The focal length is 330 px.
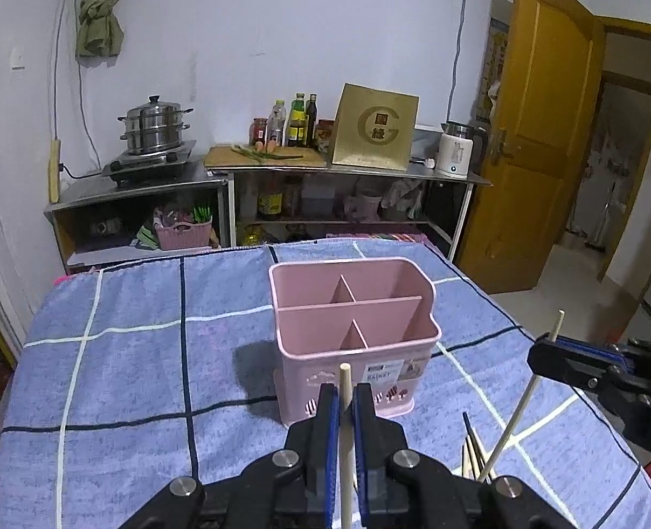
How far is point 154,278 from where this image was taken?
49.9 centimetres

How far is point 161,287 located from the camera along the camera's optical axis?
488mm

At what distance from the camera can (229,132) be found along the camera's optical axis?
144.6cm

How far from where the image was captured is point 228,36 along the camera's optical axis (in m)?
1.214

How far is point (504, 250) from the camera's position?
170.4 cm

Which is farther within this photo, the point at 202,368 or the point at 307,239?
the point at 307,239

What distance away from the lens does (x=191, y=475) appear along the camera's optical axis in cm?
24.2

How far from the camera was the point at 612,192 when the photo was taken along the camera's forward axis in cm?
284.6

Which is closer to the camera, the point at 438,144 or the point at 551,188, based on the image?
the point at 438,144

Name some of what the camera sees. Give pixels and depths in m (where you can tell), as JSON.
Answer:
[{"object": "pink utensil basket", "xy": [352, 318], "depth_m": 0.303}, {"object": "steel steamer pot", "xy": [155, 124], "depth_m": 1.059}, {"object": "yellow door", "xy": [535, 135], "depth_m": 1.369}, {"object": "white kettle", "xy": [457, 149], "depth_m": 1.254}, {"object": "gold box", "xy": [376, 127], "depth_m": 1.149}, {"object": "pale wooden chopstick", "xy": [346, 469]}]

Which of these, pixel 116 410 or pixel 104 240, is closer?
pixel 116 410

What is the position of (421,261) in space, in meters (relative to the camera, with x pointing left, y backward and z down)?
(-0.187, -0.632, -0.007)

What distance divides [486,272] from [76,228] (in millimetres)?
2069

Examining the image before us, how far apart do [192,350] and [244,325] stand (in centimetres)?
8.1

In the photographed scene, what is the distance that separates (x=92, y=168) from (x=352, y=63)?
1.339m

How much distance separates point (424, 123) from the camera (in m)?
1.632

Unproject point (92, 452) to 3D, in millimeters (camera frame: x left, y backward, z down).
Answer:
(248, -237, 181)

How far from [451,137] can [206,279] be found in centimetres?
116.3
